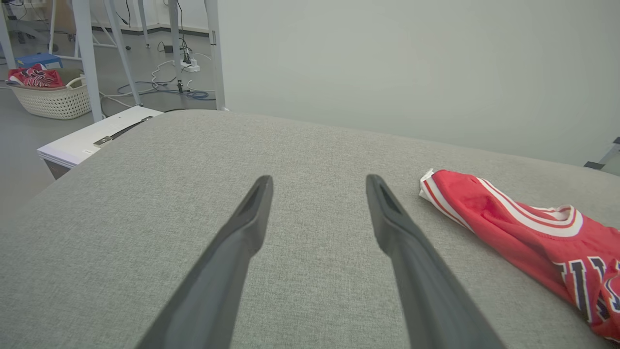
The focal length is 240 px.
Compute the depth of pixel (423, 276) in camera coordinates. (in millimetres) Leave out the unit. Answer: 62
For this image, determine the depth of the cream woven laundry basket @ (54, 102). (in millimetres) Leave out the unit. Answer: 927
Give the depth of pixel (323, 27) relative to the camera. (in millimetres) Leave out the unit. Answer: 567
Using depth, how far is the cream woven laundry basket @ (54, 102) from pixel (323, 27), in millimetres? Leave out the unit. Answer: 1155
